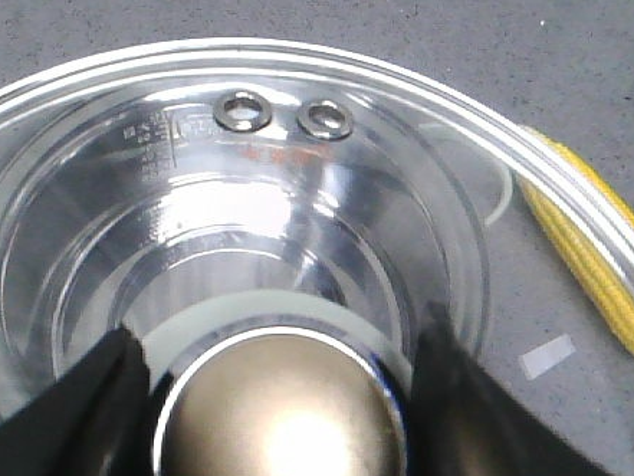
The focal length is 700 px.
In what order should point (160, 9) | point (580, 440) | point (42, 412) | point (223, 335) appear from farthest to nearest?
1. point (160, 9)
2. point (580, 440)
3. point (223, 335)
4. point (42, 412)

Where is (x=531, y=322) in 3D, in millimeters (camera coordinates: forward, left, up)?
(464, -139, -55)

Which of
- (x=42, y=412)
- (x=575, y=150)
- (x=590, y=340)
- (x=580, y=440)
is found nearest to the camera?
(x=42, y=412)

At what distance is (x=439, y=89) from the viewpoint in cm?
19.1

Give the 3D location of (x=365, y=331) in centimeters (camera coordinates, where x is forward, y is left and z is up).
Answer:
(12.2, -0.8, -1.6)

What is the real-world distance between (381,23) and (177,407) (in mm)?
548

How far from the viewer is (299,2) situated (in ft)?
1.995

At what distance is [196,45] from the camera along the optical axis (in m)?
0.180

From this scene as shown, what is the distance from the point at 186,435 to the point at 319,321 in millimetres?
26

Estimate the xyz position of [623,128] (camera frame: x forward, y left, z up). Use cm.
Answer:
(56.4, -24.0, 8.6)

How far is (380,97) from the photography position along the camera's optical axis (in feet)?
0.627

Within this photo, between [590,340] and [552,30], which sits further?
[552,30]

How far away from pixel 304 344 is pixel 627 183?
0.490 m

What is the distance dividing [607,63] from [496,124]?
18.52 inches

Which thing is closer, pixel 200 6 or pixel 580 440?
pixel 580 440

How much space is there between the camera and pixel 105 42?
561mm

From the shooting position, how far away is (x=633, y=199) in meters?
0.528

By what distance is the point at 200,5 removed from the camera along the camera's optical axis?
59.5 centimetres

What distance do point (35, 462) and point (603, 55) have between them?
2.044 ft

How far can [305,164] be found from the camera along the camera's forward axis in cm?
19.8

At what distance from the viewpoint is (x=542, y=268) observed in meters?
0.487

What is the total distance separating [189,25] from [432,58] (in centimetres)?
20.3

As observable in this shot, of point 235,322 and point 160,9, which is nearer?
point 235,322
